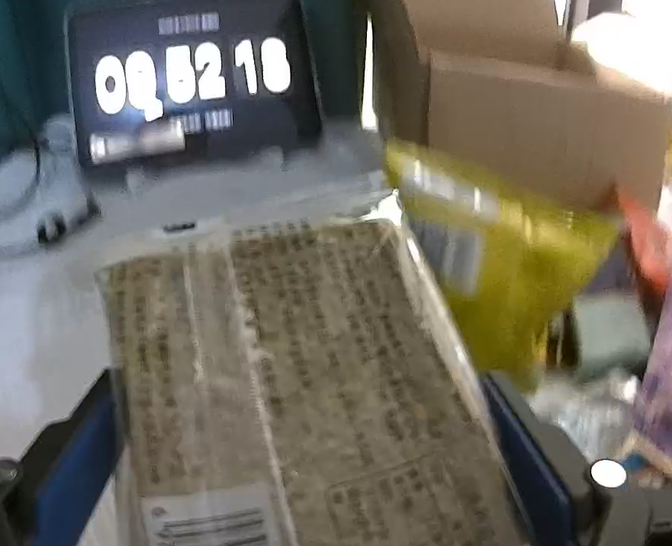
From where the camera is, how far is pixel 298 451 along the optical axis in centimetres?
8.7

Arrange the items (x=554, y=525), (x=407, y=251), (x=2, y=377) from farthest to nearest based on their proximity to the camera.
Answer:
1. (x=2, y=377)
2. (x=407, y=251)
3. (x=554, y=525)

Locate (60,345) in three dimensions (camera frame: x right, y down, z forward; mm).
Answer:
(-170, 47, 254)

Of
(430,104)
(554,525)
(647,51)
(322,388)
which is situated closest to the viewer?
(554,525)

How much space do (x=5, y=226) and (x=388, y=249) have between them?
389mm

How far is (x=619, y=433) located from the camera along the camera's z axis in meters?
0.19

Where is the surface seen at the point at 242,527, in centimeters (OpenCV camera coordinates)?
(-1.7, 4.7, 7.7)

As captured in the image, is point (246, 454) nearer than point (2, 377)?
Yes

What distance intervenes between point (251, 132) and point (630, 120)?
36.8 cm

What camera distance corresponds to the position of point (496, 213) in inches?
8.23

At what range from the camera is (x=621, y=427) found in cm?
19.2

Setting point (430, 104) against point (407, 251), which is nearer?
point (407, 251)

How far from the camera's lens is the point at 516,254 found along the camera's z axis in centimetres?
20.1

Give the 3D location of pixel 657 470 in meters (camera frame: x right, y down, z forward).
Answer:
(0.158, 0.096, 0.174)

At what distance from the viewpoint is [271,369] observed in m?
0.10

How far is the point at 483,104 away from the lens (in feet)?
1.11

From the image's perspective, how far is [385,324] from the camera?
105 millimetres

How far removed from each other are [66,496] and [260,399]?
0.04 m

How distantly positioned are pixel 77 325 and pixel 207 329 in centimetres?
21.8

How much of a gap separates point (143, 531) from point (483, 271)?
166 mm

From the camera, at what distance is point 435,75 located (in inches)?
13.00

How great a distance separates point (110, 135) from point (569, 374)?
0.43 m
